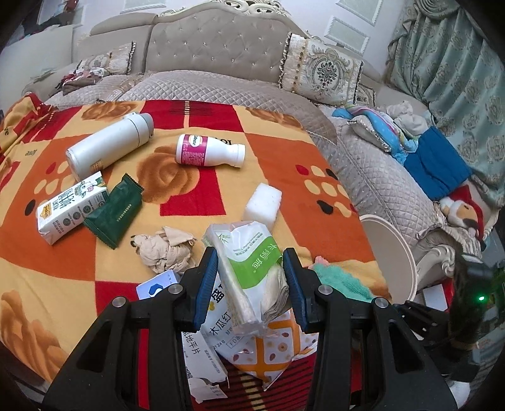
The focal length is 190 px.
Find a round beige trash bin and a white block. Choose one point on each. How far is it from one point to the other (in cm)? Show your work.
Round beige trash bin: at (390, 247), depth ≈ 45.9 cm
White block: at (262, 207), depth ≈ 24.3 cm
Gap across the image ≈ 42.0 cm
Depth gap = 45.9 - 24.3 = 21.6 cm
Straight-line distance = √(gap across the image² + depth gap²) = √(42.0² + 21.6²) = 47.2 cm
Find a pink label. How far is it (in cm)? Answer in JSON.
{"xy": [193, 149], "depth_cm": 27.9}
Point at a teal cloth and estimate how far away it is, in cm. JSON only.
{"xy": [332, 276], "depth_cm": 18.4}
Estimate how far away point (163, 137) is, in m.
0.349
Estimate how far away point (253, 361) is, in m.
0.129
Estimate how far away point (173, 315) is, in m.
0.062
